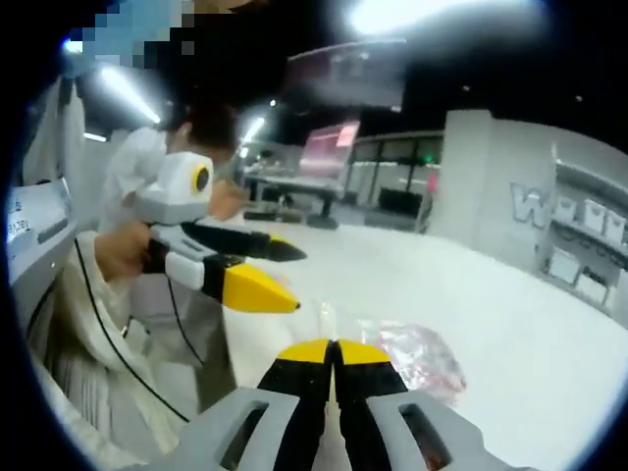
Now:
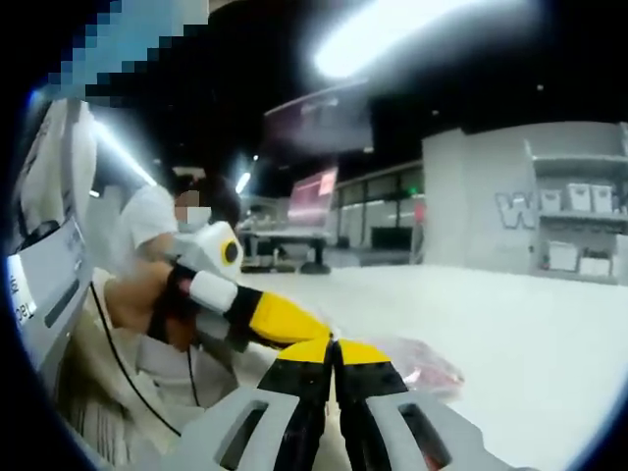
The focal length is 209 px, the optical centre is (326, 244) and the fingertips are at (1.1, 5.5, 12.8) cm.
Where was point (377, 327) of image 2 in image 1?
[382, 299]
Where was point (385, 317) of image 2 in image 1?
[391, 289]
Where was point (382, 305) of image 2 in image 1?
[388, 274]
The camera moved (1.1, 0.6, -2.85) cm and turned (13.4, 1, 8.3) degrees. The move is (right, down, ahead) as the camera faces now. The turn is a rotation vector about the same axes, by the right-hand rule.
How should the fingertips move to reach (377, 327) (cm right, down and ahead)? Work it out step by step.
Same point in image 1: (382, 299)
Lens distortion: too large to triangulate
Estimated depth ~ 26.7 cm
Right of the camera ~ 7.0 cm
Down from the camera ~ 11.5 cm
From the fingertips = (right, down, depth) - fingertips = (7.0, 11.5, 26.7) - (1.1, 5.5, 12.8) = (5.9, 6.0, 13.9) cm
If I closed now, would that point be between the fingertips? no
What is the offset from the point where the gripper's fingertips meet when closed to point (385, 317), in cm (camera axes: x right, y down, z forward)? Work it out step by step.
Same point in image 1: (391, 289)
Lens distortion: too large to triangulate
Estimated depth ~ 30.7 cm
Right of the camera ~ 9.2 cm
Down from the camera ~ 11.6 cm
From the fingertips = (right, down, depth) - fingertips = (9.2, 11.6, 30.7) - (1.1, 5.5, 12.8) = (8.1, 6.1, 17.9) cm
If I closed now, would that point be between the fingertips? no
